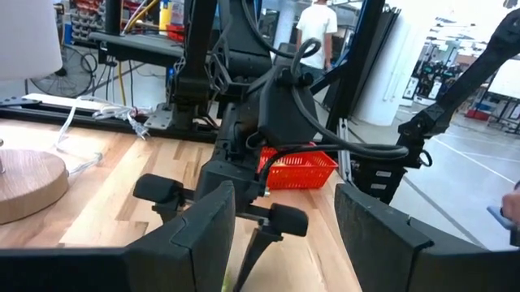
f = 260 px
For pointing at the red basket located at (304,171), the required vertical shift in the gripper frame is down.
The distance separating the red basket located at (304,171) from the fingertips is 15.1 inches.
